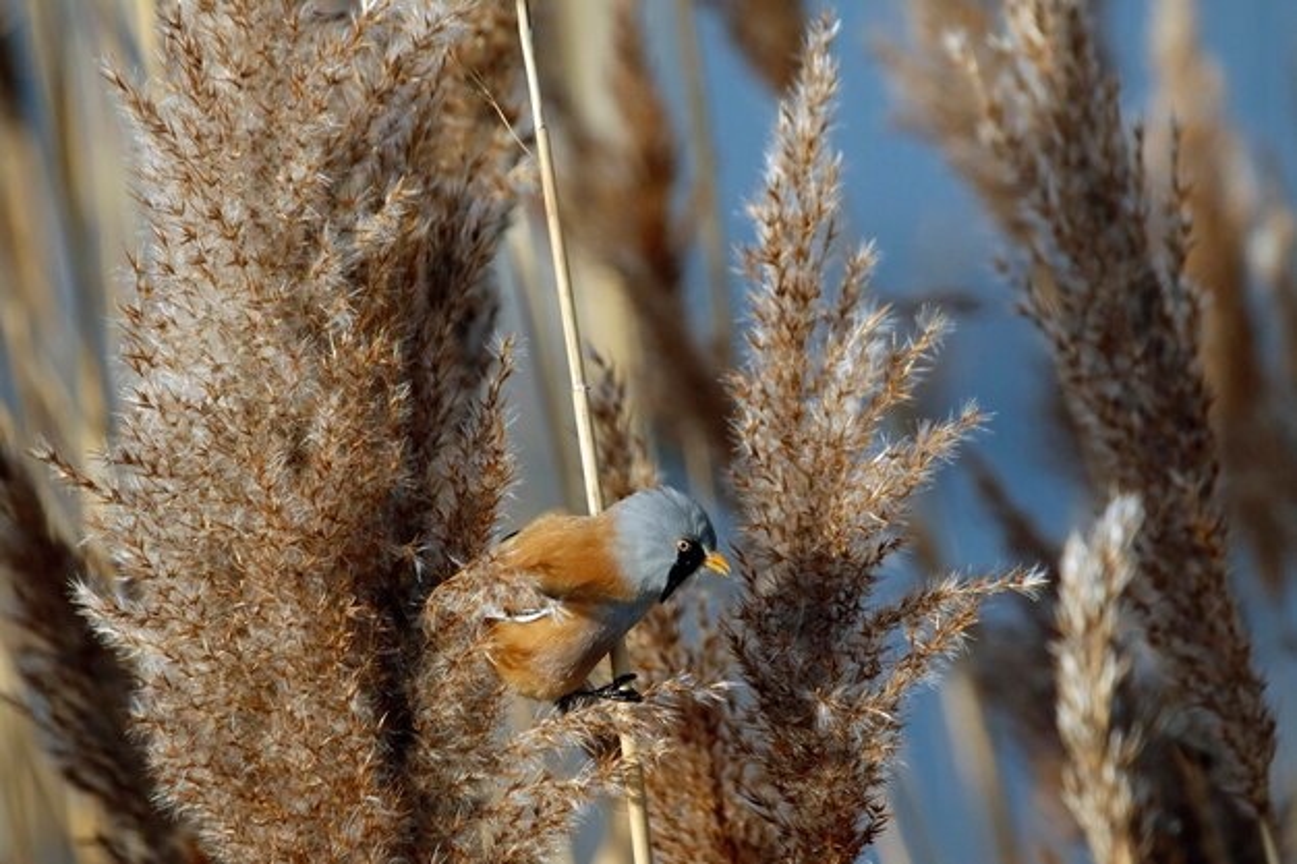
Would a ruler show the reed plume at pixel (817,537) as wider than 1.3 in?
yep

How far does the camera sit from the reed plume at pixel (817,537)? Round it.
~25 in

From this photo, how wide is the bird at pixel (595,589)? Round it.
~2 in

Report the depth value at the bird at pixel (595,589). Round it.
~25 in

